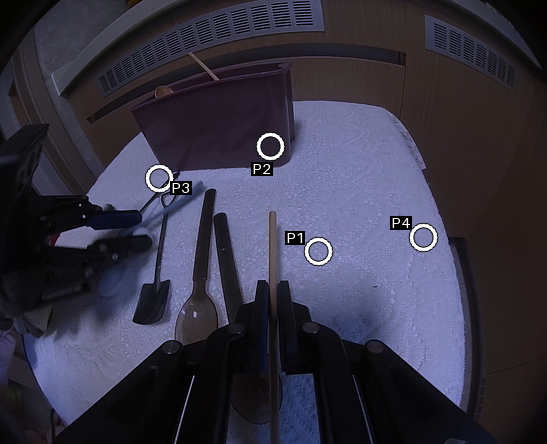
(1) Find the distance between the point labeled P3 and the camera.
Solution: Approximately 25.1 centimetres.
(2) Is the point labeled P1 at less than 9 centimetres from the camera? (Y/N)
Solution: N.
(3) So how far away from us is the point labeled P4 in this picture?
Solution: Approximately 14.4 centimetres.
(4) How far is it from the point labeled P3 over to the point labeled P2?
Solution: Approximately 15.9 centimetres.
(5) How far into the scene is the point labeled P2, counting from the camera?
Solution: Approximately 20.3 centimetres.
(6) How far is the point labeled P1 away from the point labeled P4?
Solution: Approximately 9.4 centimetres.
